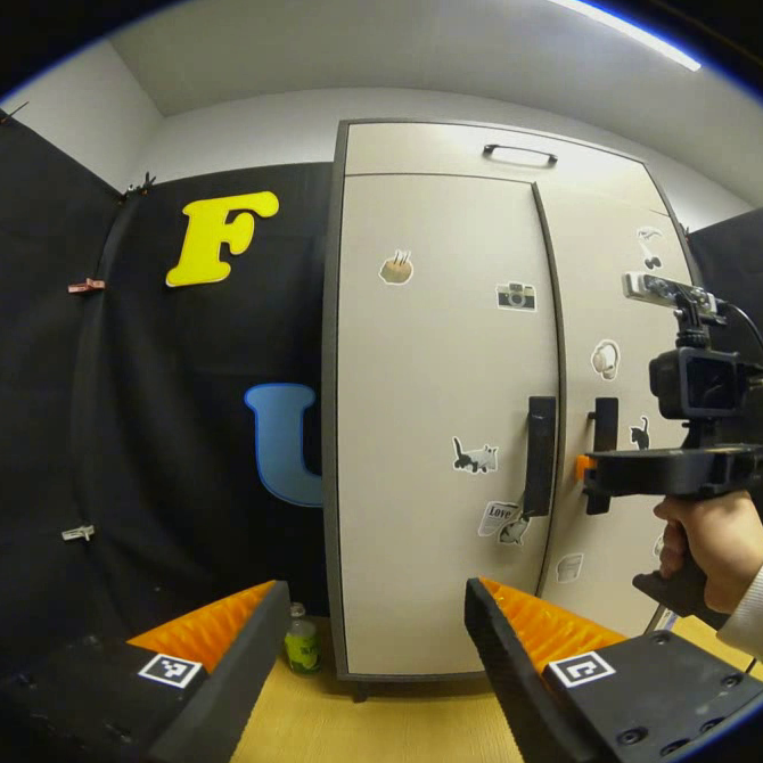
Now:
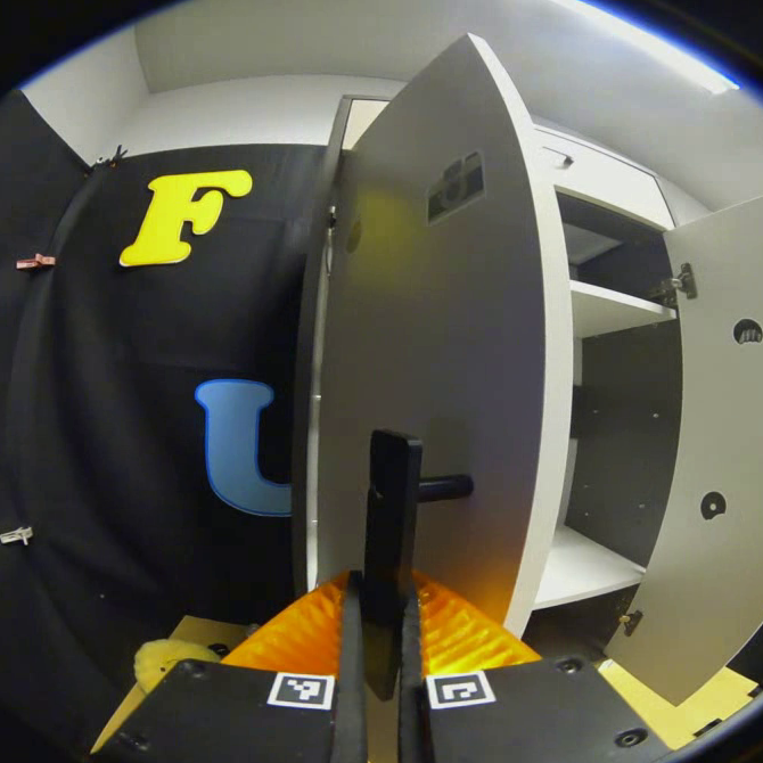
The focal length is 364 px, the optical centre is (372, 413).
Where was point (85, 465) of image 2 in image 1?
[144, 465]
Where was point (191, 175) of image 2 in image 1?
[222, 199]
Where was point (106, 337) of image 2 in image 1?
[159, 351]
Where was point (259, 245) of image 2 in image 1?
[292, 260]
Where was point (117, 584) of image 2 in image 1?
[172, 574]
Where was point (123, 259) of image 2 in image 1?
[169, 280]
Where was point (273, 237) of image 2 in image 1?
[304, 252]
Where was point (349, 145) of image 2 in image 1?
[354, 176]
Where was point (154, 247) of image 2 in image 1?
[196, 268]
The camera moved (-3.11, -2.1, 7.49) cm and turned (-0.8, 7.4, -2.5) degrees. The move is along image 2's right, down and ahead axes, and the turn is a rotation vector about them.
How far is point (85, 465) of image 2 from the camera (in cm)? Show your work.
Same point in image 1: (144, 465)
Lens distortion: too large to triangulate
Depth by eye: about 60.6 cm
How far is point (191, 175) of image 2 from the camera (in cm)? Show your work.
Same point in image 1: (222, 199)
Lens distortion: too large to triangulate
Depth by eye: about 62.8 cm
